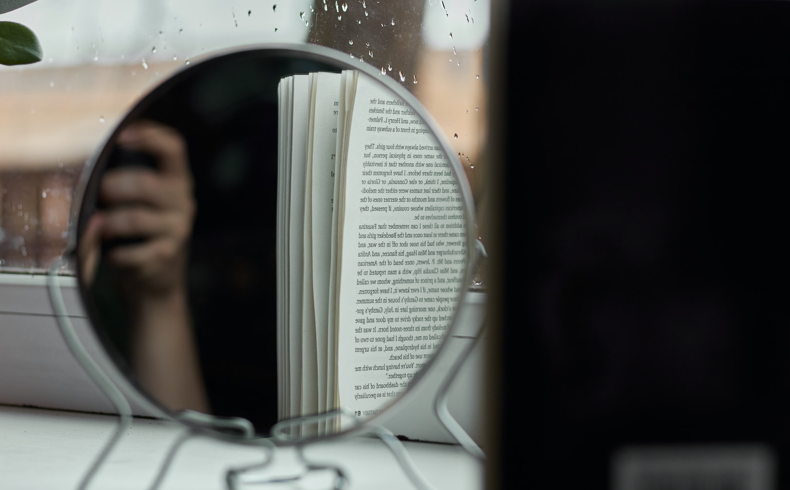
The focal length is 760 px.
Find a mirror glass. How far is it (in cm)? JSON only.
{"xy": [273, 240], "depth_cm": 31.7}
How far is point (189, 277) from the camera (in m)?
0.314
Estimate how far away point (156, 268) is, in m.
0.313
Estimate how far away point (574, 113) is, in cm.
21.7
